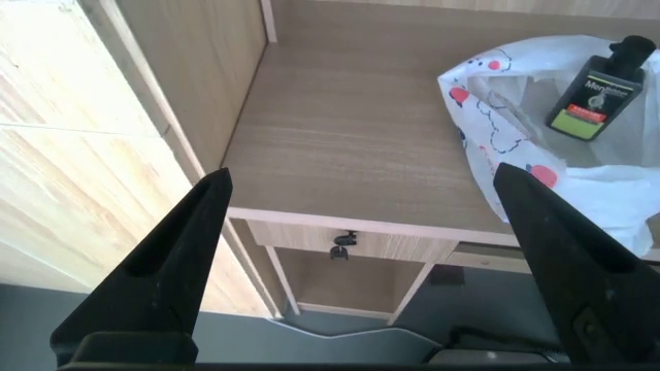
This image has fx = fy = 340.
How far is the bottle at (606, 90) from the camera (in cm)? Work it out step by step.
Physical size: about 7.1 cm
Endpoints: (582, 67), (624, 107)
Size in pixels = sqrt((624 - 582)^2 + (107 - 67)^2) = 58 px
Distance = focal length * physical size / size in pixels = 340 * 7.1 / 58 = 41.6 cm
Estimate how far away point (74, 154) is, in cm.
36.1
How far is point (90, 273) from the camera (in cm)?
75.3
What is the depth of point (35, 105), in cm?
30.4
